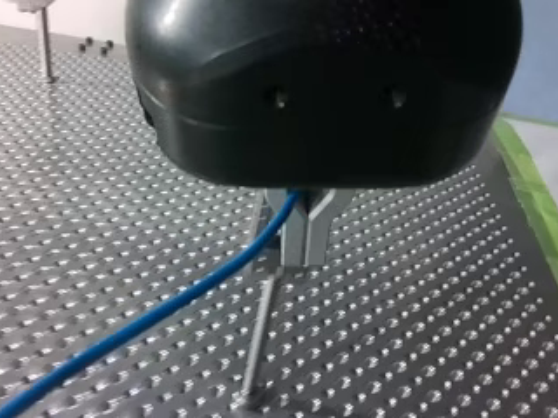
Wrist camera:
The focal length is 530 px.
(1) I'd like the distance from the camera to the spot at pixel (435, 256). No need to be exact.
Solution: Around 47 centimeters.
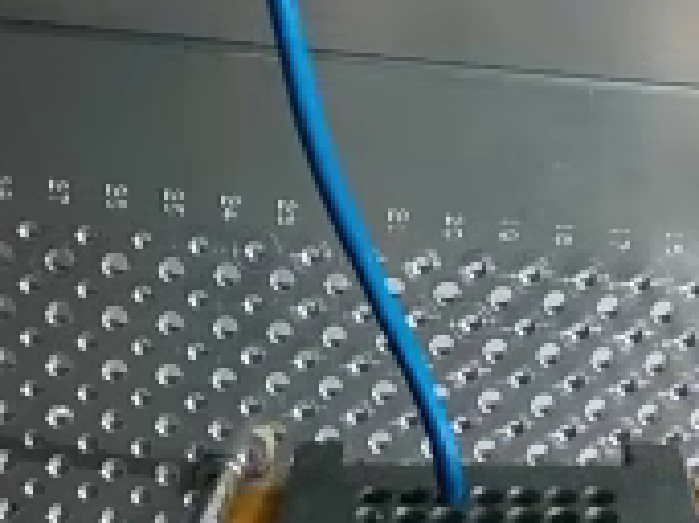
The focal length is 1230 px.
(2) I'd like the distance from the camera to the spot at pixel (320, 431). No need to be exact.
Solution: Around 46 centimeters.
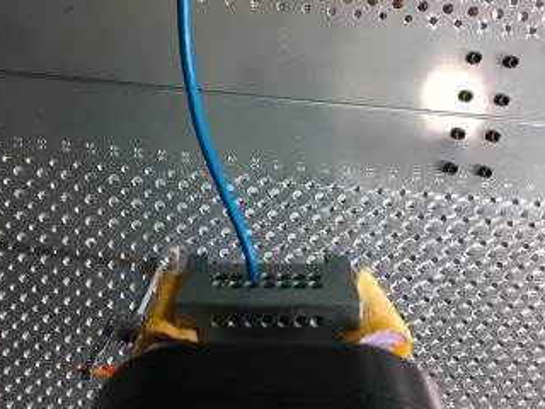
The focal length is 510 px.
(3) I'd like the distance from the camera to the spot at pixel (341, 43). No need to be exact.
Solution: Around 42 centimeters.
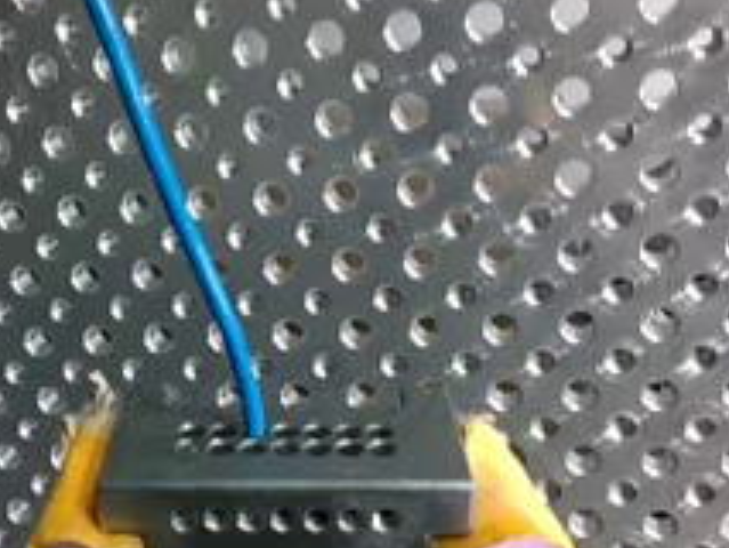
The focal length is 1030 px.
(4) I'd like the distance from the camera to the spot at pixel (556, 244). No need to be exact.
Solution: Around 28 centimeters.
